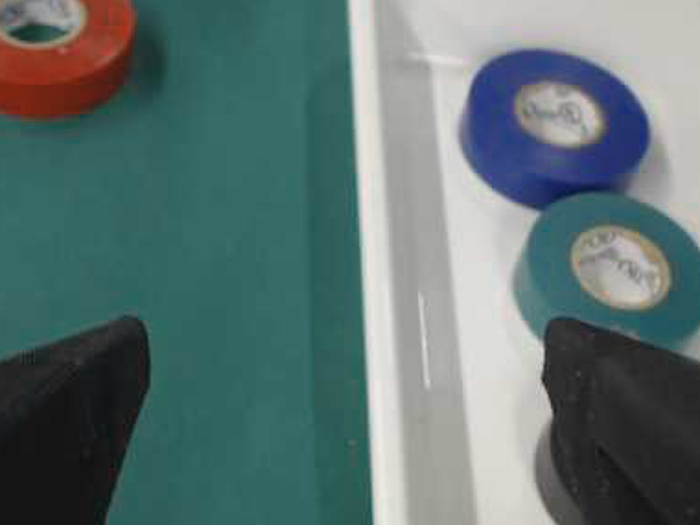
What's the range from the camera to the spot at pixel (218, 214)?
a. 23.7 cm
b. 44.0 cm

b.

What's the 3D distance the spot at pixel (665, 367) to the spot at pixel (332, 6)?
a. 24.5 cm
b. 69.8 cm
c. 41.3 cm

c.

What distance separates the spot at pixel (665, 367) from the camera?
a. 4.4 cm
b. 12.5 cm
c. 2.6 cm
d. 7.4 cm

b.

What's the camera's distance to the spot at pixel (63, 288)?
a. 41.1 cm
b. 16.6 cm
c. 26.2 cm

a.

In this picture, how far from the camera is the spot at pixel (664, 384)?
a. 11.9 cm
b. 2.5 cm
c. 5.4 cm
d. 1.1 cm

a.

